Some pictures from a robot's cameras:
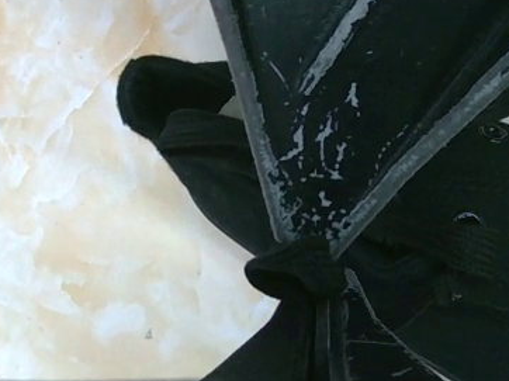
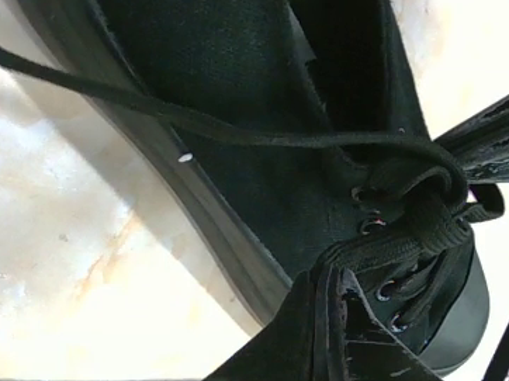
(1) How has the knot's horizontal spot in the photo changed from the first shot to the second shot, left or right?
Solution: Right.
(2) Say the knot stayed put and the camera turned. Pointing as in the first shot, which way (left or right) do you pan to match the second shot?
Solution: Left.
